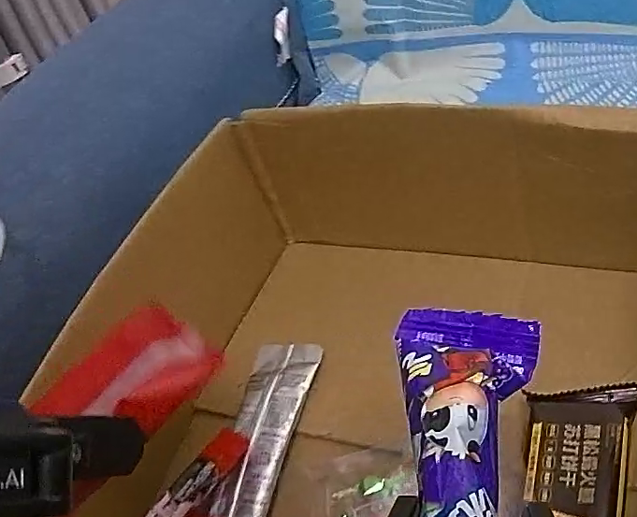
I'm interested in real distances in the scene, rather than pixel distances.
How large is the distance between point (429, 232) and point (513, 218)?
0.055 meters

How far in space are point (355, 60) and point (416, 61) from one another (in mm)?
60

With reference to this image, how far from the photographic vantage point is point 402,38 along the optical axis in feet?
2.051

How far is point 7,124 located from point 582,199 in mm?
403

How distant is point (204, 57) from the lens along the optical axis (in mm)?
545

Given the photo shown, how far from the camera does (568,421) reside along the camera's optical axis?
0.282 m

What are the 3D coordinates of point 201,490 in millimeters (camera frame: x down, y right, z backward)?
(109, -59, -322)

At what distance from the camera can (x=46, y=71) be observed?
0.537 metres

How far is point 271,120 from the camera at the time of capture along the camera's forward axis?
15.59 inches

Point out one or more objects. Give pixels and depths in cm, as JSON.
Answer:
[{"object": "blurred red packet", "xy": [134, 372], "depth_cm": 22.6}, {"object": "purple snack pack", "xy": [466, 475], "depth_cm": 12.3}, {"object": "brown bar", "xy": [580, 466], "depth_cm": 26.5}, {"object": "open cardboard box", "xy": [482, 176], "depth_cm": 35.7}, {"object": "silver sachet", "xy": [274, 428], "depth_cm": 34.6}]

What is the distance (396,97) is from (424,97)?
0.094 feet

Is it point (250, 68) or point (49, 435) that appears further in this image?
point (250, 68)

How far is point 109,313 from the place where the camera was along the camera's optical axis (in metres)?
0.335

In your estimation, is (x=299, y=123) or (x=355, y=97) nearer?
(x=299, y=123)

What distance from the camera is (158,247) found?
0.364m

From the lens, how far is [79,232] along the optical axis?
427 millimetres

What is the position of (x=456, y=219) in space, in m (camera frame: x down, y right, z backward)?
(-0.022, 0.076, -0.387)

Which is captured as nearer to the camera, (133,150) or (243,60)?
(133,150)
